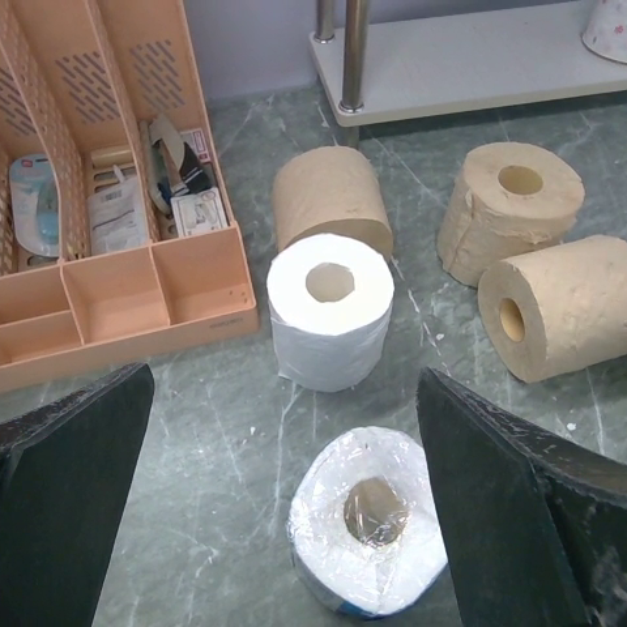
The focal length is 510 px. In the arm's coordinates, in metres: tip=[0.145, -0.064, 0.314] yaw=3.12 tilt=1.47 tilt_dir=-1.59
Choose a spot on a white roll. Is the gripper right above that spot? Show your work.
White roll: at (328, 284)
Where the gripper would land: (312, 528)
Error right in the picture ≈ 0.014 m
Error up in the picture ≈ 0.203 m
Picture right, in the arm's axes = (cos(yaw), sin(yaw)) = (cos(3.12), sin(3.12)) = (-1.000, 0.022)
Picture up, in the arm's axes = (-sin(yaw), cos(yaw)) = (-0.022, -1.000)
Move = error right × picture right + error up × picture up = 0.014 × (-1.000, 0.022) + 0.203 × (-0.022, -1.000) = (-0.018, -0.203) m
Goal = tip + move = (0.145, -0.064) + (-0.018, -0.203) = (0.127, -0.267) m
Length of the move = √((-0.018)² + (-0.203)²) = 0.204 m
Lined up (within 0.02 m)? 0.204 ≥ 0.02, so no
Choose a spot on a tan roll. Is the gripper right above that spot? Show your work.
Tan roll: at (517, 196)
Where the gripper would land: (312, 528)
Error right in the picture ≈ 0.190 m
Error up in the picture ≈ 0.288 m
Picture right, in the arm's axes = (cos(yaw), sin(yaw)) = (cos(3.12), sin(3.12)) = (-1.000, 0.022)
Picture up, in the arm's axes = (-sin(yaw), cos(yaw)) = (-0.022, -1.000)
Move = error right × picture right + error up × picture up = 0.190 × (-1.000, 0.022) + 0.288 × (-0.022, -1.000) = (-0.196, -0.284) m
Goal = tip + move = (0.145, -0.064) + (-0.196, -0.284) = (-0.051, -0.348) m
Length of the move = √((-0.196)² + (-0.284)²) = 0.345 m
Lined up (within 0.02 m)? 0.345 ≥ 0.02, so no
